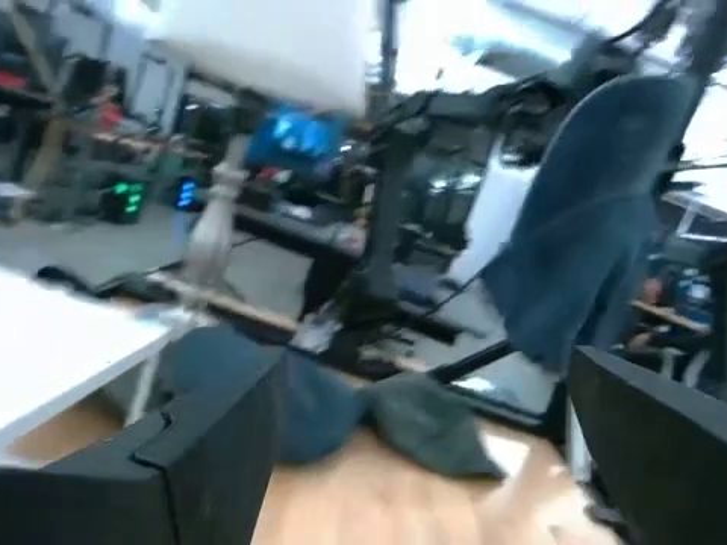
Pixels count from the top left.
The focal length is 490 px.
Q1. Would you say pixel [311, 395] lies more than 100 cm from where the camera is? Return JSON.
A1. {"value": false}

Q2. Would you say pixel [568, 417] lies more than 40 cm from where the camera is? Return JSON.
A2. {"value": true}

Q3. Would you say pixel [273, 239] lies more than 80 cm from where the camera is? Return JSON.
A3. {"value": true}

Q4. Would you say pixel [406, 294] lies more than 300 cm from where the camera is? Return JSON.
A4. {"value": false}

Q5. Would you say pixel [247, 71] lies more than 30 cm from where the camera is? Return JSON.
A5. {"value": true}

